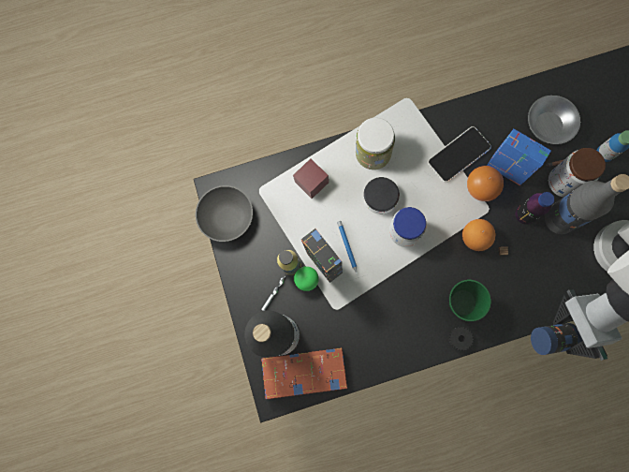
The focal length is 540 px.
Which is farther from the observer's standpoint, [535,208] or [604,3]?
[604,3]

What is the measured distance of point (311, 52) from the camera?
2.422m

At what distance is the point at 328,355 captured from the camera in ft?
3.978

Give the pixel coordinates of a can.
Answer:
(381,195)

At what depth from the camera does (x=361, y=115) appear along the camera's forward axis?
2350 millimetres

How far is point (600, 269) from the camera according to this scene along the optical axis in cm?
125.3

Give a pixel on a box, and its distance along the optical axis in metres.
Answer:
[322,255], 1.106 metres

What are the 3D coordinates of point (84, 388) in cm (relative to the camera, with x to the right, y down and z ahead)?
(-90.9, 60.2, 219.0)

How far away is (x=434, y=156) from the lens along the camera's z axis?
4.325 ft

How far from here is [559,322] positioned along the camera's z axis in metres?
0.945

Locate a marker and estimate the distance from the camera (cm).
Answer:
(347, 245), 128.4 cm

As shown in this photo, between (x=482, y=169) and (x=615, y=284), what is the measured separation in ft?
1.630

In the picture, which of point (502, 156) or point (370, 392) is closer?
point (502, 156)

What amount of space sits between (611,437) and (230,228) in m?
1.710

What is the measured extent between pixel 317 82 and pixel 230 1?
569 mm

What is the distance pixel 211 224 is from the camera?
1317 mm

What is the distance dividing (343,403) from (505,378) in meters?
0.644

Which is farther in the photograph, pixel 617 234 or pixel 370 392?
pixel 370 392

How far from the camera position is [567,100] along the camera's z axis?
4.269 feet

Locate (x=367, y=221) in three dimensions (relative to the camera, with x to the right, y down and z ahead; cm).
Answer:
(12.7, -3.5, 130.4)

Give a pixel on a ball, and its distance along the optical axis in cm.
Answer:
(306,278), 122.9 cm
